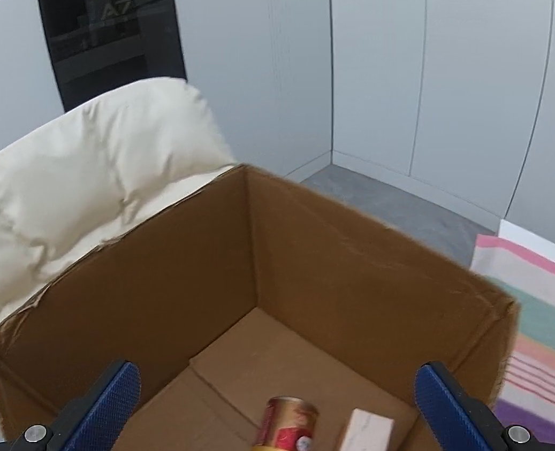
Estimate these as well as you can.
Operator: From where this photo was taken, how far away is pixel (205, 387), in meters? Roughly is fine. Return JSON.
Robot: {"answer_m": 0.35}
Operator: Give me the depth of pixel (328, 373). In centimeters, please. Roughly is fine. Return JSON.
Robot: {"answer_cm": 37}
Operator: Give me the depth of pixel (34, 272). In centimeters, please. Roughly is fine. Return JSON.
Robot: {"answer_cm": 34}
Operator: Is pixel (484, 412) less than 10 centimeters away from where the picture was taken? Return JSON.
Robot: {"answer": true}
